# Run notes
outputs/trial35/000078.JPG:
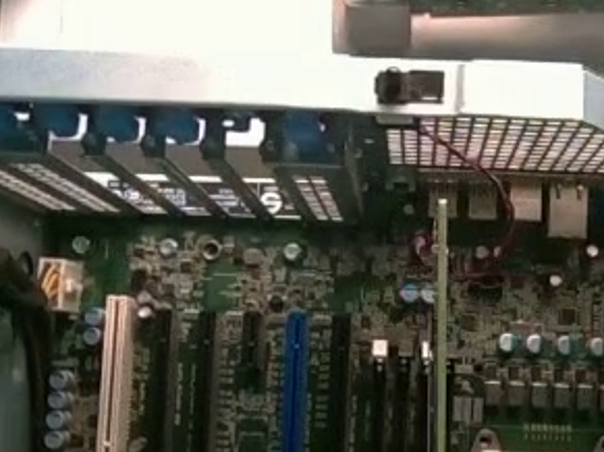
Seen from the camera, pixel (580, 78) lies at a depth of 23 cm.
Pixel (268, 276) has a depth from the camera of 39 cm.
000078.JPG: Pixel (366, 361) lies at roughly 37 cm from the camera.
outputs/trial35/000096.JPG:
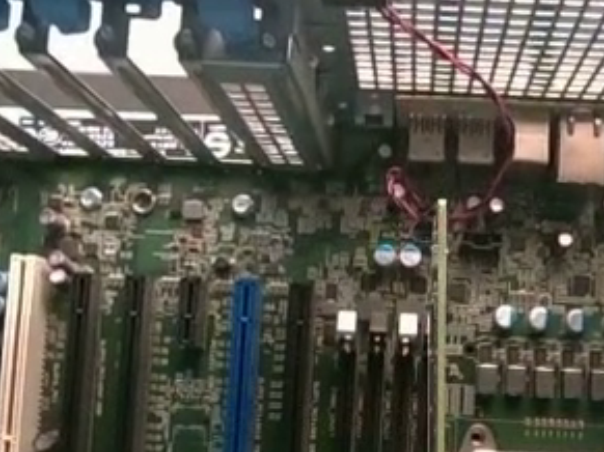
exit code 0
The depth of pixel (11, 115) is 28 cm.
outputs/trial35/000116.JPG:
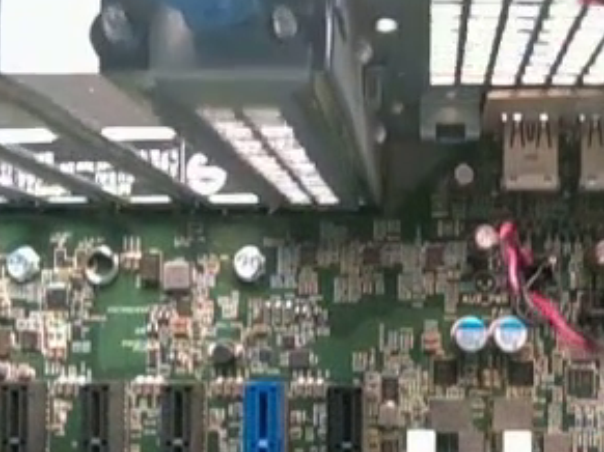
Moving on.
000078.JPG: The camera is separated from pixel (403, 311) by 37 cm.
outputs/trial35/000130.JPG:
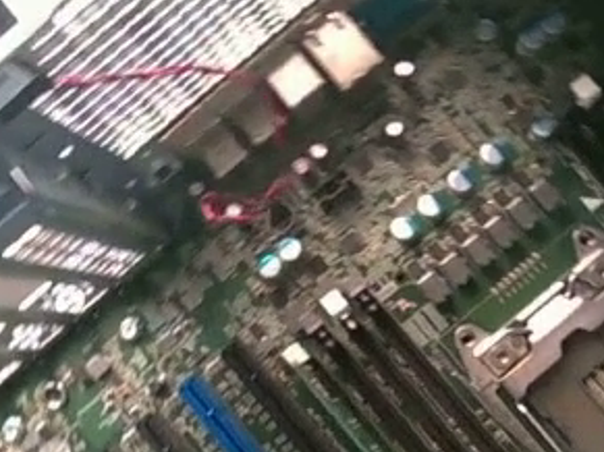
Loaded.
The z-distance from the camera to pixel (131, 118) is 26 cm.
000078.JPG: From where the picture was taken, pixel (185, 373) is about 38 cm away.
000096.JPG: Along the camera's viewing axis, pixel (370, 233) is 31 cm out.
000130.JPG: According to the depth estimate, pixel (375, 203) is 30 cm from the camera.
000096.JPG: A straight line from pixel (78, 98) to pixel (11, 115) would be 4 cm long.
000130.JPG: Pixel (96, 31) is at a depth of 21 cm.
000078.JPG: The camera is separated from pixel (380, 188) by 37 cm.
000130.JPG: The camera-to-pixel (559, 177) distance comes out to 29 cm.
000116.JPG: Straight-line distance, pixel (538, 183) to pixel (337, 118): 8 cm.
